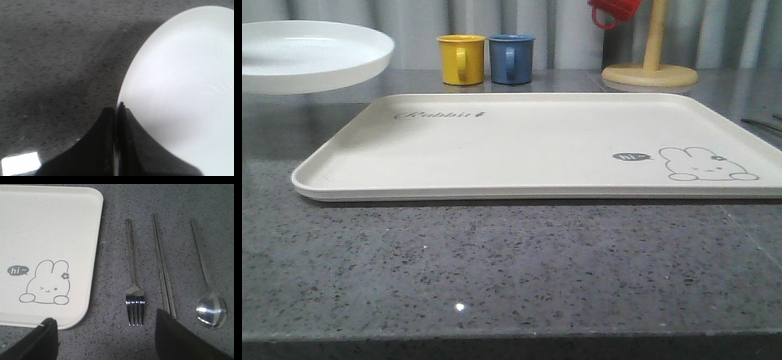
the fork at pixel (134, 284) lateral offset from the fingertips = 1.5in right
the fork at pixel (134, 284) along-axis offset from fingertips = 5.9in
